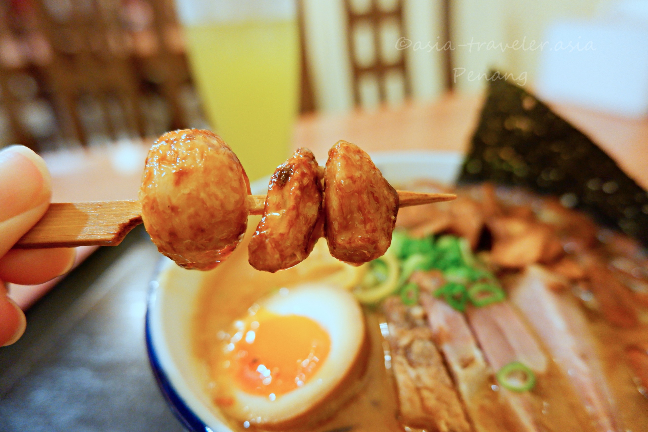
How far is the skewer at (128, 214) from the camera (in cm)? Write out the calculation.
Endpoints: (41, 217), (451, 200)
Real size ≈ 9.0 cm
Apparent size = √((451 − 41)² + (217 − 200)²) = 410 px
Focal length ≈ 410 px
Distance = focal length × real size / apparent size = 410 × 9.0 / 410 = 9.0 cm
